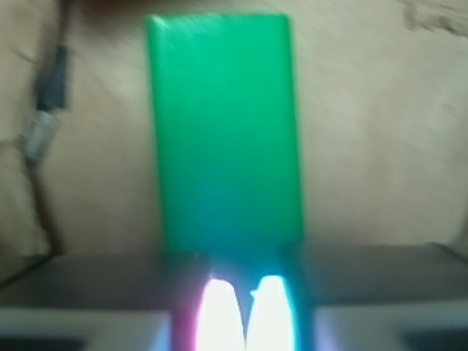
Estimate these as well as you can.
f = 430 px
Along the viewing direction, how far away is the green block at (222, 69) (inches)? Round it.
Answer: 3 in.
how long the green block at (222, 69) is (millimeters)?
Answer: 47 mm.
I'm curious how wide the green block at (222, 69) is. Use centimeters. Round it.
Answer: 3 cm.
